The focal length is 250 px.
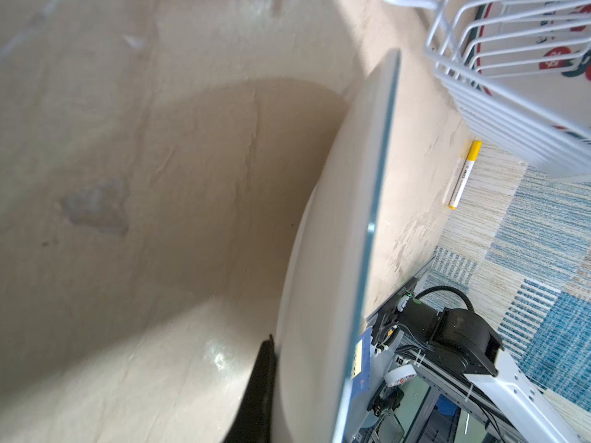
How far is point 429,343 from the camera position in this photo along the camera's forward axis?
0.413 metres

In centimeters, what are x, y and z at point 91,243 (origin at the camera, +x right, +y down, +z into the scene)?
(-5.9, 0.6, 6.9)

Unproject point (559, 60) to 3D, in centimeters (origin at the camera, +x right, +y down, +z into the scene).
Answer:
(22.0, -12.6, 21.2)

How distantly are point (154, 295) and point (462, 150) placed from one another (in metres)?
0.534

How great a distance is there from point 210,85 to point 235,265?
0.071 meters

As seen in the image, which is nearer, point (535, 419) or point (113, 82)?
point (113, 82)

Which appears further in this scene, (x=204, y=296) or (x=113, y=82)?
(x=204, y=296)

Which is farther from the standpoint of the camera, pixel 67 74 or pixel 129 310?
pixel 129 310

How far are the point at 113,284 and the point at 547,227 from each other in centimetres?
80.1

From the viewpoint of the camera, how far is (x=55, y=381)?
2.98 inches

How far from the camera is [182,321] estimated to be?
4.12 inches

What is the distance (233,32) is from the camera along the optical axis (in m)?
0.077

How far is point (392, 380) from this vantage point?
753 mm

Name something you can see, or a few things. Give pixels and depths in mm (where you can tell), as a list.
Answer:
- round teal-rimmed plate (333,268)
- yellow marker (462,176): 531 mm

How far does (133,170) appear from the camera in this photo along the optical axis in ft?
0.231

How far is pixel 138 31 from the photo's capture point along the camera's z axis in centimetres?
6.0

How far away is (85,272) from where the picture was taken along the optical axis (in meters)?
0.071

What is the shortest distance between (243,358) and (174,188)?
112 millimetres
